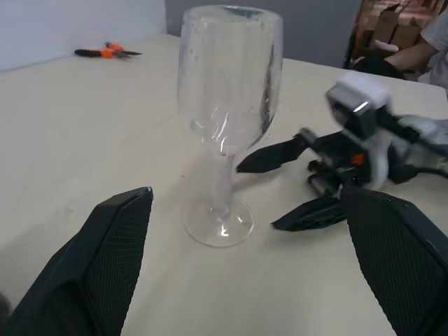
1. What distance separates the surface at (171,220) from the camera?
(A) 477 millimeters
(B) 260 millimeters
(B)
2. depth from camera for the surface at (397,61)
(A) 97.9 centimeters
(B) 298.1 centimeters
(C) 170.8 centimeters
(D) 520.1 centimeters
(A)
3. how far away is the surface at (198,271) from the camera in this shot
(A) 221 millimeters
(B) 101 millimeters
(A)
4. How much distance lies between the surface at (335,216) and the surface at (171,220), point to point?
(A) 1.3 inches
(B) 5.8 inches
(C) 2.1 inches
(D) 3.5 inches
(B)
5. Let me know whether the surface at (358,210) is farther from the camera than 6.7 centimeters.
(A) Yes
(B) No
(A)
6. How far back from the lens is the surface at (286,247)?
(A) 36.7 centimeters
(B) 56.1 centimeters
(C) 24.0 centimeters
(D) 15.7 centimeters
(C)
